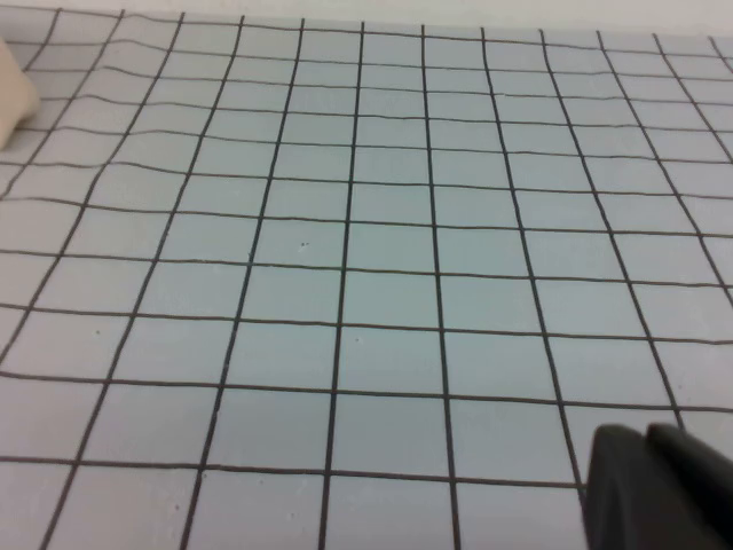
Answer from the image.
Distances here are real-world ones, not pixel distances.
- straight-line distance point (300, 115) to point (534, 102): 14.7 centimetres
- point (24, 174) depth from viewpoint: 35.8 centimetres
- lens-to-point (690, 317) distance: 31.1 centimetres
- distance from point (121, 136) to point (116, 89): 5.1 centimetres
